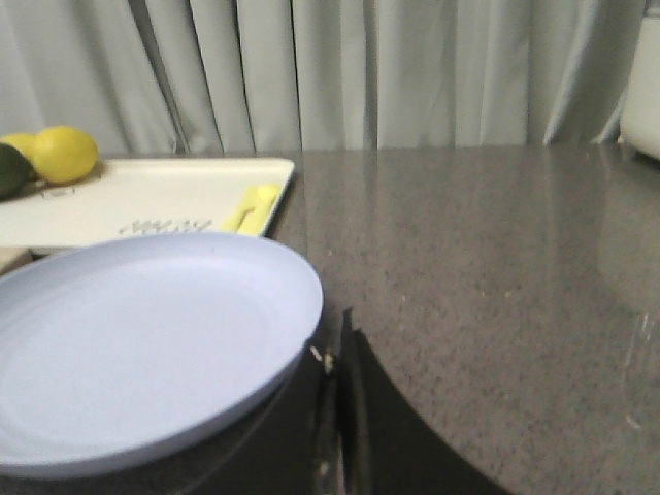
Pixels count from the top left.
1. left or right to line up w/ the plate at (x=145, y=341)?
Left
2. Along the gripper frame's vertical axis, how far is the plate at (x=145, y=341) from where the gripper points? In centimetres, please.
Down 11 cm
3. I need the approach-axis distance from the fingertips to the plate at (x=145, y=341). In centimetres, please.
18 cm
